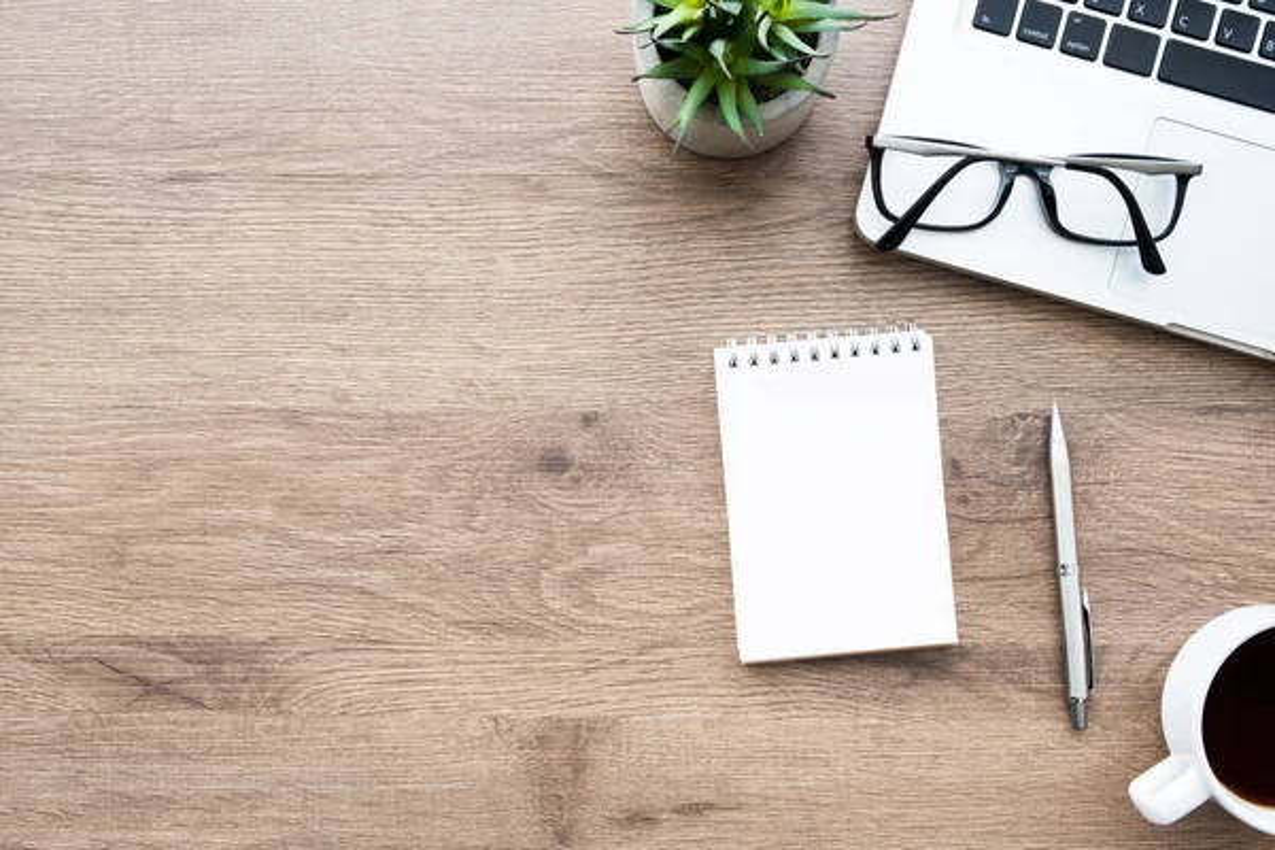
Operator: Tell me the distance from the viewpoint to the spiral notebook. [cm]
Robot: 85.0cm.
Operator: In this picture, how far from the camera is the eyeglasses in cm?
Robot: 84.3cm.
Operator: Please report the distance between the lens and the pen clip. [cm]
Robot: 85.1cm.
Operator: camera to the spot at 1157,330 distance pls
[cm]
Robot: 85.6cm.
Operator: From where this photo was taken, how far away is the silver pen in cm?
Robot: 84.8cm.
